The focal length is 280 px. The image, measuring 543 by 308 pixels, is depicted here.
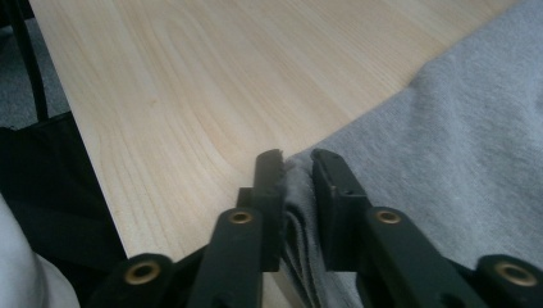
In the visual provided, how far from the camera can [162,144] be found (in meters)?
0.127

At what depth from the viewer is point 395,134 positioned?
0.114m

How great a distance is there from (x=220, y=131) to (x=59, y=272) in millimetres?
122

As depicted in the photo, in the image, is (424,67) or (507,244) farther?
(424,67)

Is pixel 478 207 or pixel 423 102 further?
pixel 423 102

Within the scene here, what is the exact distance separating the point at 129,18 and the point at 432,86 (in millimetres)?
175

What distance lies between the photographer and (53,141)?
0.201 meters

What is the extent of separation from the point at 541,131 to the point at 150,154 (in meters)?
0.161

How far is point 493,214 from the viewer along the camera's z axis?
0.095 meters

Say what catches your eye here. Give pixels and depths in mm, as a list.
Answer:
- shorts (462, 128): 117 mm

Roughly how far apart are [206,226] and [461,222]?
0.299 ft

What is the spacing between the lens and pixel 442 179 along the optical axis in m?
0.099

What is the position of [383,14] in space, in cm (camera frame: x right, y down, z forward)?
(7.0, -8.7, 17.3)

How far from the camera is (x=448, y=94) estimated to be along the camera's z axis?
5.02 inches

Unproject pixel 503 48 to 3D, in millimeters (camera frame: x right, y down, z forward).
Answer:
(130, -59, 154)

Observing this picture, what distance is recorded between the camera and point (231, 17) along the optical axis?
171 millimetres

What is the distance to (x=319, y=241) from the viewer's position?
0.274ft

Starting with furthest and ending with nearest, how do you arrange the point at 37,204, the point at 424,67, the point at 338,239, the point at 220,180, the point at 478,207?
the point at 37,204 → the point at 424,67 → the point at 220,180 → the point at 478,207 → the point at 338,239
